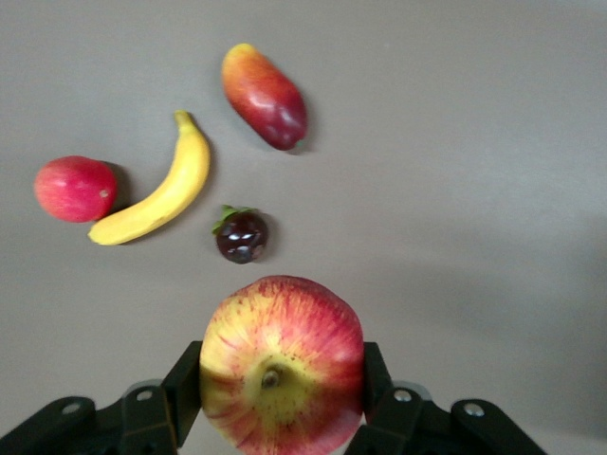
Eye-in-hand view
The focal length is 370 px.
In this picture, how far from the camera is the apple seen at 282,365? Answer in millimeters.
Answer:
~134 millimeters.
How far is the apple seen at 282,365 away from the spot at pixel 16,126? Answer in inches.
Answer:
~19.9 inches.
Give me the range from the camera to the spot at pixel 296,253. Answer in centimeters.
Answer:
~44.9 centimeters.
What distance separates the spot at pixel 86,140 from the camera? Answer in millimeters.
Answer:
~448 millimeters.
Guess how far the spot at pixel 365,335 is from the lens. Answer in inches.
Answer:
~18.0 inches.
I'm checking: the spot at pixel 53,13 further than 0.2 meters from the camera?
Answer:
Yes.
